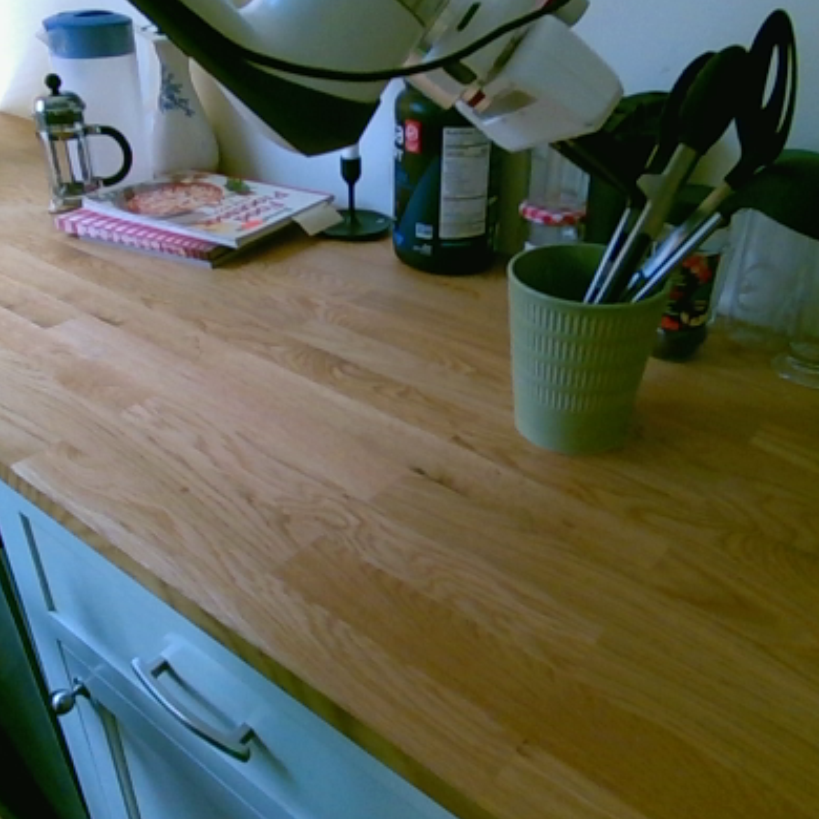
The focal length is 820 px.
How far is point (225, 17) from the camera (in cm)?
44.6
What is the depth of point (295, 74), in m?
0.48
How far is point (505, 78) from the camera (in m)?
0.53
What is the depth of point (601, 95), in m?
0.53
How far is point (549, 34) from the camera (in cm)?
52.3
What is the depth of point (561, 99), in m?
0.53
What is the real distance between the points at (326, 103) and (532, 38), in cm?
14.4
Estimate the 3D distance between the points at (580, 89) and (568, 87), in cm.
0.8
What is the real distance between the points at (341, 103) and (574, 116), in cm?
15.4
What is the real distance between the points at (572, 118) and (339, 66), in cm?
15.9
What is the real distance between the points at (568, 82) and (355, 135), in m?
0.14
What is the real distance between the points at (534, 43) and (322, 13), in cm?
14.1
